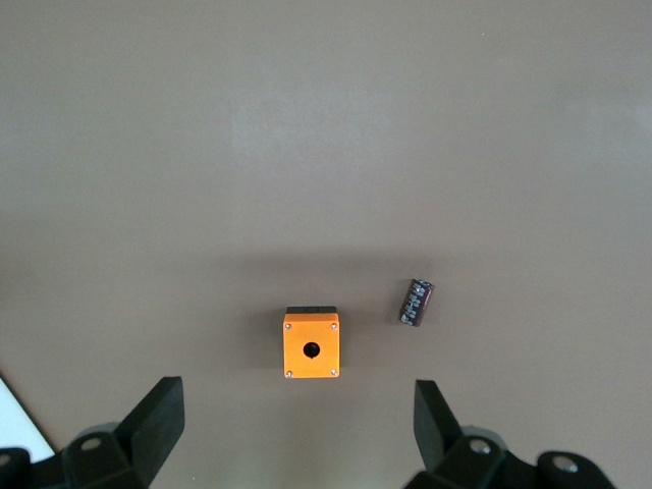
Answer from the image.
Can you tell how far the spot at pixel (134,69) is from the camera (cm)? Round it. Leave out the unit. 50
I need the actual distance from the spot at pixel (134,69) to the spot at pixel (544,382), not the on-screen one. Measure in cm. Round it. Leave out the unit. 73
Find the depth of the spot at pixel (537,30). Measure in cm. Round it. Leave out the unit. 51
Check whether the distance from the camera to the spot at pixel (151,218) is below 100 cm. Yes.
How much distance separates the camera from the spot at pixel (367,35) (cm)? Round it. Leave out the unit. 51
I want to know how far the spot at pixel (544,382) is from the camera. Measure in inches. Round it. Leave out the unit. 24
